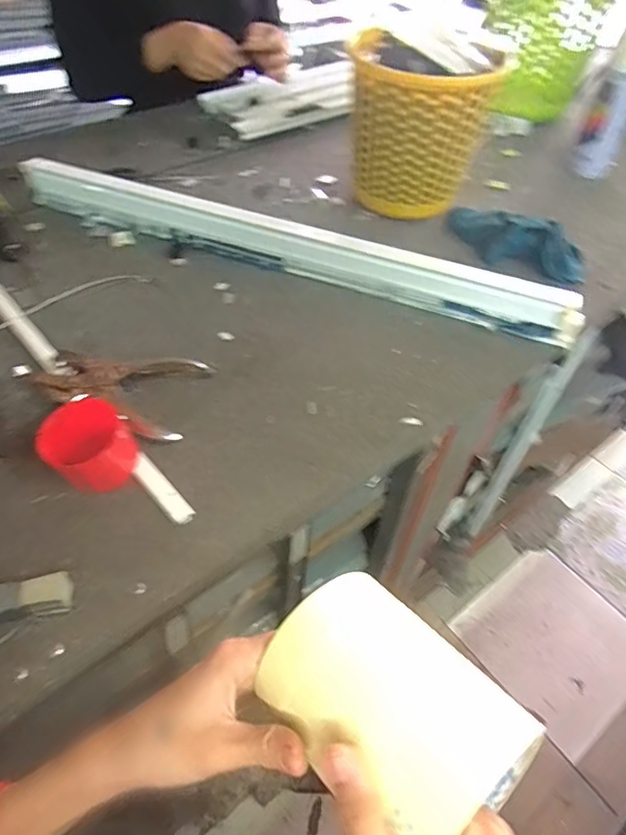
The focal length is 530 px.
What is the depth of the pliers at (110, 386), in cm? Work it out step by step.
Edge pixels: (28, 379), (213, 370)
True size across the view: about 18.4 cm
Size in pixels = sqrt((213 - 28)^2 + (379 - 370)^2) = 185 px
Depth = focal length * true size / size in pixels = 530 * 18.4 / 185 = 52.7 cm
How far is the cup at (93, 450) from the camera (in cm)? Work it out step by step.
Edge pixels: (50, 414), (131, 478)
True size across the view: about 8.7 cm
Size in pixels = sqrt((131 - 50)^2 + (478 - 414)^2) = 103 px
Depth = focal length * true size / size in pixels = 530 * 8.7 / 103 = 44.8 cm
